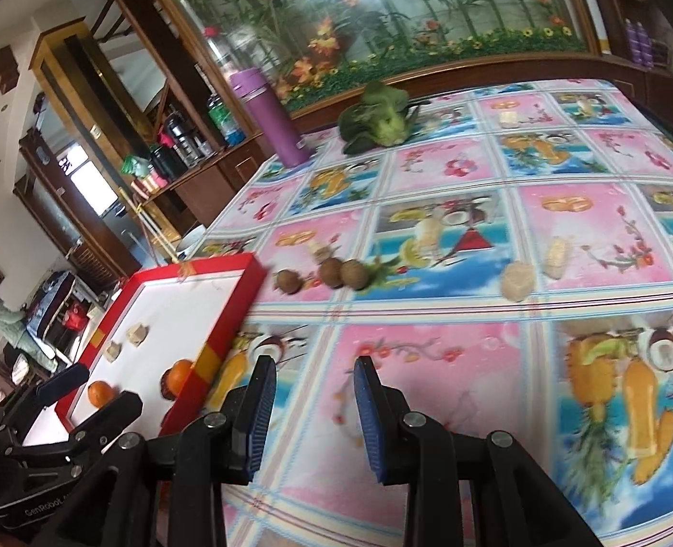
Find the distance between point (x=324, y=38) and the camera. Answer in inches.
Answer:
Roughly 39.1 inches from the viewpoint.
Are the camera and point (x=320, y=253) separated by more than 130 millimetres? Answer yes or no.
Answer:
yes
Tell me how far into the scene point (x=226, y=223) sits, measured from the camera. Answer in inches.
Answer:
18.2 inches.
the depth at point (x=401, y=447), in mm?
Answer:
Depth: 70 millimetres.
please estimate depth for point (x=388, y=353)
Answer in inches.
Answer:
I'd say 7.2 inches.
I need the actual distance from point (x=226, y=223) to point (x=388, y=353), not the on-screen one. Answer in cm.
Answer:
Close to 37.7 centimetres.
